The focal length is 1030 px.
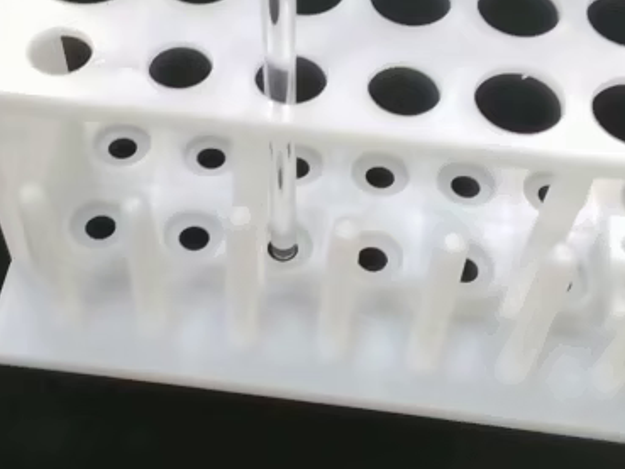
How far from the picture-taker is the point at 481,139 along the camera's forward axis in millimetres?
248

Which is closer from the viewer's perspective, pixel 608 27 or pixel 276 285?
pixel 608 27

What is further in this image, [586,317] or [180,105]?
[586,317]

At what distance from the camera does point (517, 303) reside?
0.996ft

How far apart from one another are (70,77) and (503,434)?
15.9 centimetres

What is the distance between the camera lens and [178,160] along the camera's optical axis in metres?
0.34

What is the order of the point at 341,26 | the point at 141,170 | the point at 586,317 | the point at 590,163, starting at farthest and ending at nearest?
the point at 141,170, the point at 586,317, the point at 341,26, the point at 590,163

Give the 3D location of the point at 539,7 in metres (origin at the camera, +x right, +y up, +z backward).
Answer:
(0.062, 0.062, -0.282)

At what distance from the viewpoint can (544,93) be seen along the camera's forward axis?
10.58 inches

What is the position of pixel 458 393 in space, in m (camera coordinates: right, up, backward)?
(0.042, -0.046, -0.303)

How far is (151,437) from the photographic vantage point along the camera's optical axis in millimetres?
298

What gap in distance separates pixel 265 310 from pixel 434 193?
72mm

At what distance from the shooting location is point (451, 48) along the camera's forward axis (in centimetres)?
26.5

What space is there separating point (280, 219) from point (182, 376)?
0.06 m

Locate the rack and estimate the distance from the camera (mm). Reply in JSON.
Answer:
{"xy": [403, 192], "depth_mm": 342}

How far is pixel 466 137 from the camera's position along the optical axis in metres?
0.25

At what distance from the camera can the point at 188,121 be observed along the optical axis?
0.25 m

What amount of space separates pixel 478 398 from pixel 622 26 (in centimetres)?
11.1
